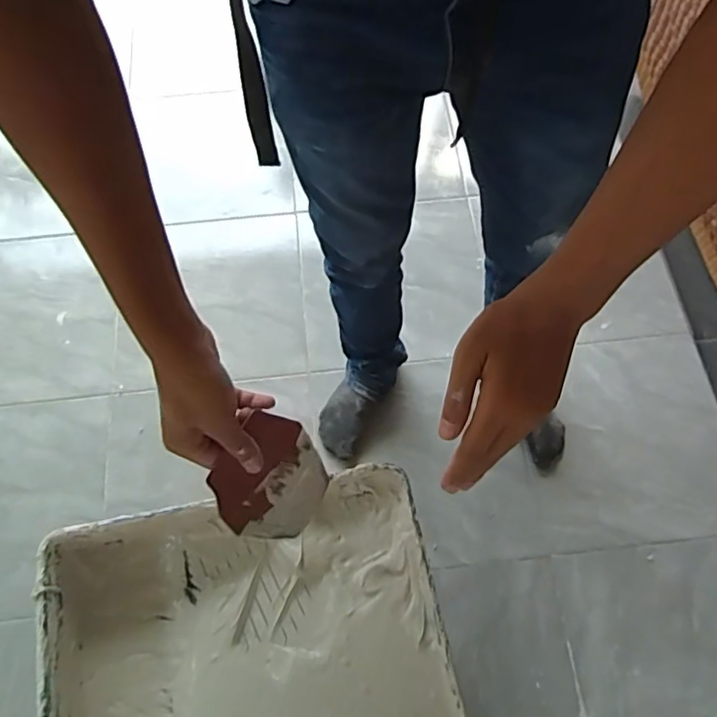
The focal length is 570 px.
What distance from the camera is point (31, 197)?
4.175ft

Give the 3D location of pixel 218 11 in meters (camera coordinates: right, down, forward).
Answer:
(-0.443, -1.103, 1.808)

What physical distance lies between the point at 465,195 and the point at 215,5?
1147 mm

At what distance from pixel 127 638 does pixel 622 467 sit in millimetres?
887

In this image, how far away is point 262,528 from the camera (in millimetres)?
467

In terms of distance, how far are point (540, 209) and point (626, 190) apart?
0.332 meters

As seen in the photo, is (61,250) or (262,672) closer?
(262,672)

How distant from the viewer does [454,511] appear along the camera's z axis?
103.0 centimetres

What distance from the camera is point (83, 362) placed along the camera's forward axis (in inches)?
45.37

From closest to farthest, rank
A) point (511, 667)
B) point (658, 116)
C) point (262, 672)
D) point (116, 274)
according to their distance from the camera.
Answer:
point (658, 116)
point (116, 274)
point (262, 672)
point (511, 667)

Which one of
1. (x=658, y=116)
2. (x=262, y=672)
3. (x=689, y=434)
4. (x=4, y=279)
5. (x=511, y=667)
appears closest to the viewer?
(x=658, y=116)

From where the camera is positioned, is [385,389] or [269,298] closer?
[385,389]

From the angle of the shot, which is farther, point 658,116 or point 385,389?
point 385,389

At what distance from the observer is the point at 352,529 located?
22.70 inches

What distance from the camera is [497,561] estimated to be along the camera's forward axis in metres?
1.006

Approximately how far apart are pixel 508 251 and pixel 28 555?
0.955m

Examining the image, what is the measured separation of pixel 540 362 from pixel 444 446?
685 millimetres

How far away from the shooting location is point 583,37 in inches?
19.72

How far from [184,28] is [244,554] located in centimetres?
177.3

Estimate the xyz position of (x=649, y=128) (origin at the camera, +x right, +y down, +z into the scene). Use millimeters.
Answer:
(156, -123, 305)

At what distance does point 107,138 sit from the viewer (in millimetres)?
359

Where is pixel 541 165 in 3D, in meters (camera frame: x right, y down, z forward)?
(0.191, -0.202, 0.596)

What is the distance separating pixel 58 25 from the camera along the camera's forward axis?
319mm
